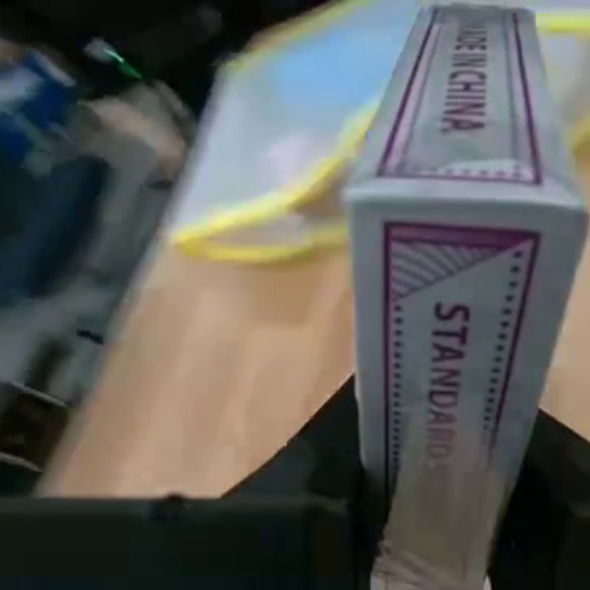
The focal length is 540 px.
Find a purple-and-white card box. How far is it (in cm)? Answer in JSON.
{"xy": [459, 269], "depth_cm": 4.8}
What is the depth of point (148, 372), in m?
0.35
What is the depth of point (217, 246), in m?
0.34
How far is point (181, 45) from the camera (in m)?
0.60
